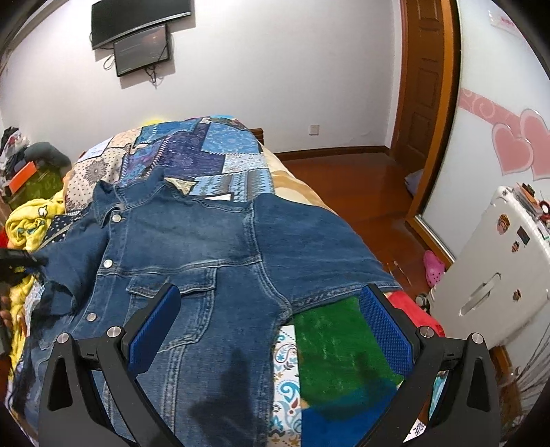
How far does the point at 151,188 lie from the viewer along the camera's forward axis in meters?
0.365

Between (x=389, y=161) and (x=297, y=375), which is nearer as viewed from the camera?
(x=297, y=375)

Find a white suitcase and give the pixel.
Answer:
(495, 275)

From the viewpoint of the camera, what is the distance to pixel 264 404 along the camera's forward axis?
0.428 ft

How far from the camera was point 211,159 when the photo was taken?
605 mm

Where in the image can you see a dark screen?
[141, 34]

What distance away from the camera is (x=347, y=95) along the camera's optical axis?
1.463m

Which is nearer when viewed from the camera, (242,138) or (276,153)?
(242,138)

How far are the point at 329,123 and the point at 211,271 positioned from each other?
1.767 metres

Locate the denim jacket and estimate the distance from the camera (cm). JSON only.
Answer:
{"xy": [193, 254], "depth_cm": 28.2}

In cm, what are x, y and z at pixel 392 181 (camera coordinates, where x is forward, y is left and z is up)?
(150.4, -101.4, 38.0)

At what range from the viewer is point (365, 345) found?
184 millimetres

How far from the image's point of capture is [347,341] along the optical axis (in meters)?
0.191

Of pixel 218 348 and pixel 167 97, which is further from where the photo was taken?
pixel 167 97

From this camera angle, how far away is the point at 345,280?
24.7 cm

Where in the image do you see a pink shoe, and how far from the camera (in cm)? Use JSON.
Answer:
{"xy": [433, 266], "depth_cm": 79.8}

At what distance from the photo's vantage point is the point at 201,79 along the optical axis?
45.09 inches

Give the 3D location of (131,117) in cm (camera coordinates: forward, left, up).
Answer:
(114.6, 99.7, 79.6)

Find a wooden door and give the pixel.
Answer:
[426,76]

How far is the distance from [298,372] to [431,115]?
6.424 ft

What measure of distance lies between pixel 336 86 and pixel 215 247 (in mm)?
1729

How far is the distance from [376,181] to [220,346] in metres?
1.657

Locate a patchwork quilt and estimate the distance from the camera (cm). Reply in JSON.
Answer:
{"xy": [213, 155], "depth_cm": 62.3}
